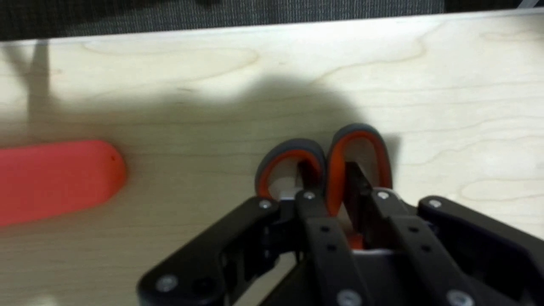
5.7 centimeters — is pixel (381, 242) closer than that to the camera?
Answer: No
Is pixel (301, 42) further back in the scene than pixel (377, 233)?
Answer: Yes
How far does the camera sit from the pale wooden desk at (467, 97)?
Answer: It's 16.0 centimeters away.
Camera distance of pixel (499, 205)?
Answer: Approximately 17.8 centimeters.
